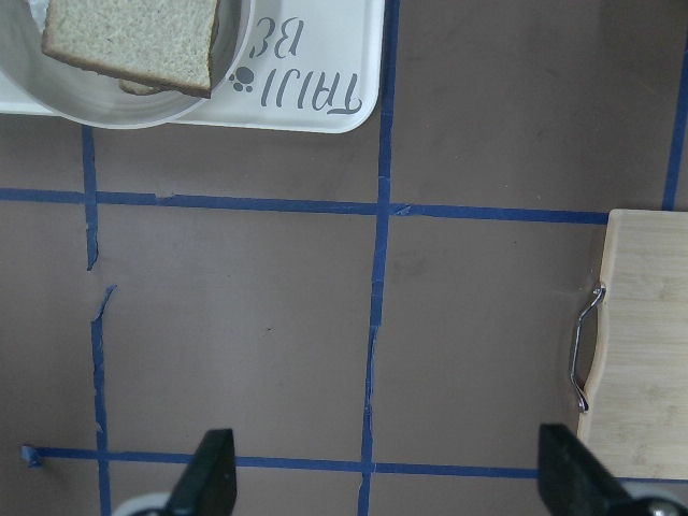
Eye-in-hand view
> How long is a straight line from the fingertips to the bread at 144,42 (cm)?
29.0 cm
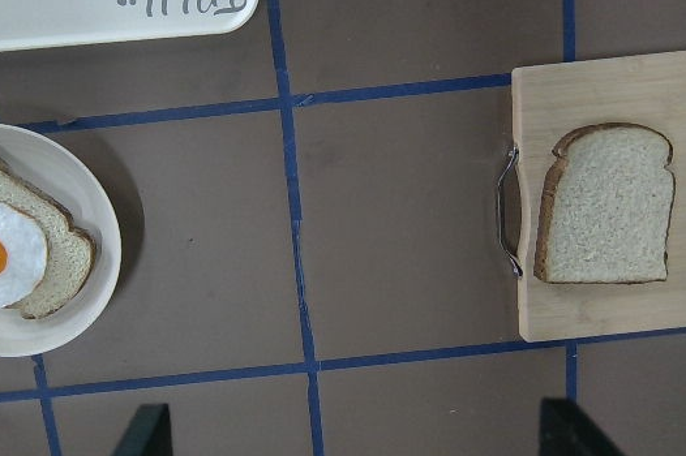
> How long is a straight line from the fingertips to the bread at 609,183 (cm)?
41.2 cm
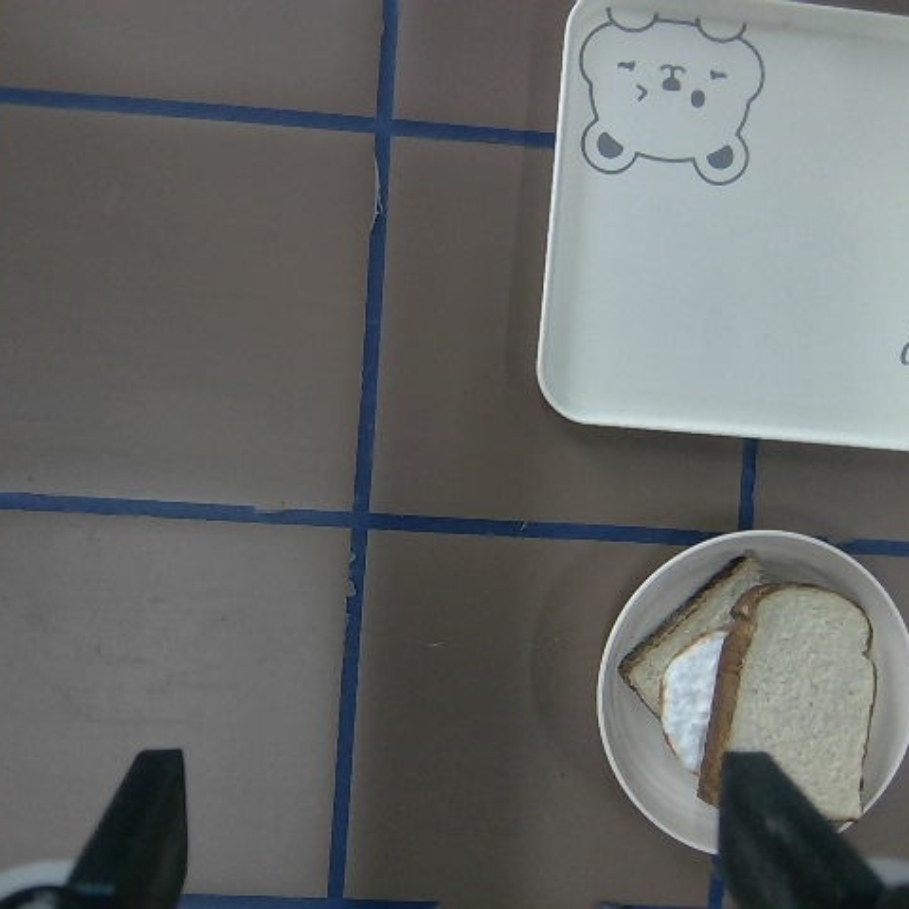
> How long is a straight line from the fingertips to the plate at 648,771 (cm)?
42.8 cm
